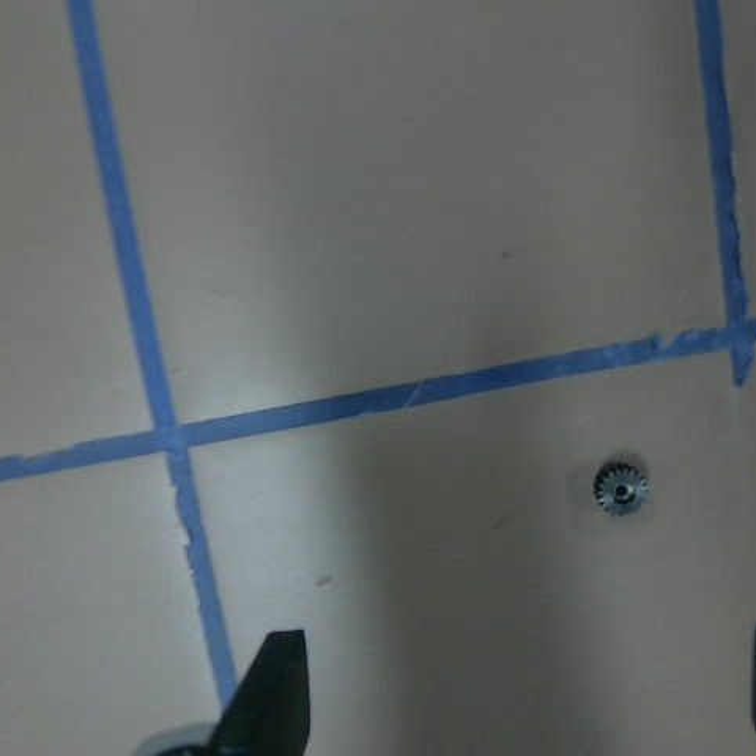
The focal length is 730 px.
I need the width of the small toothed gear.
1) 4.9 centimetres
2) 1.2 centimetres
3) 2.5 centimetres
3

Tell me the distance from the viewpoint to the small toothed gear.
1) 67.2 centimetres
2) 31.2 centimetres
2

